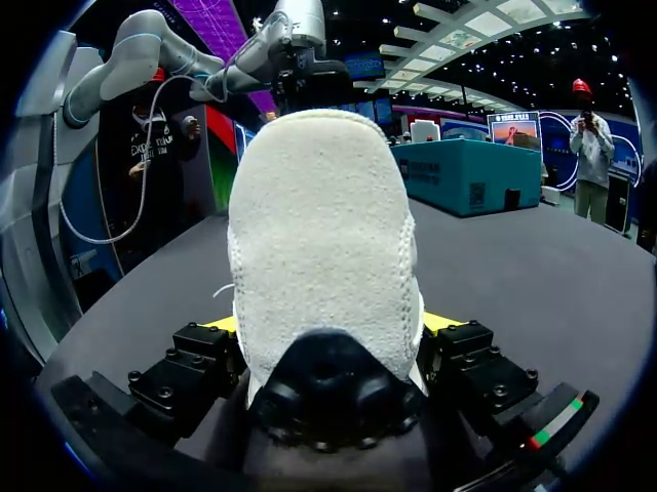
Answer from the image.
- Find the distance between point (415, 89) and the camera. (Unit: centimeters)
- 584.1 cm
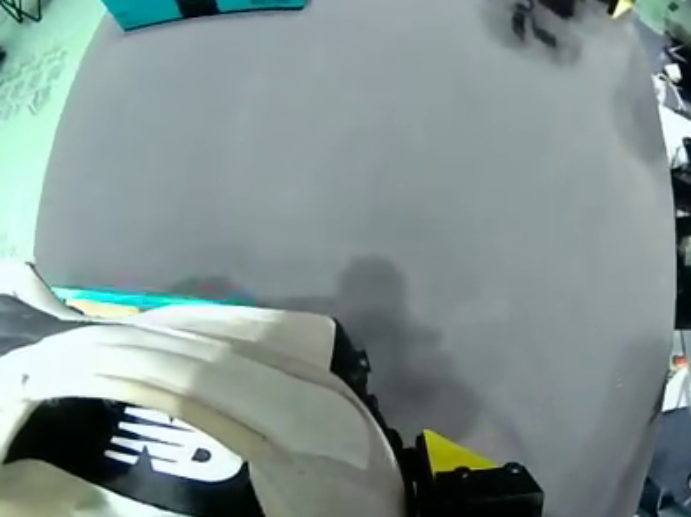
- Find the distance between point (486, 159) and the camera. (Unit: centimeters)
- 42.4 cm
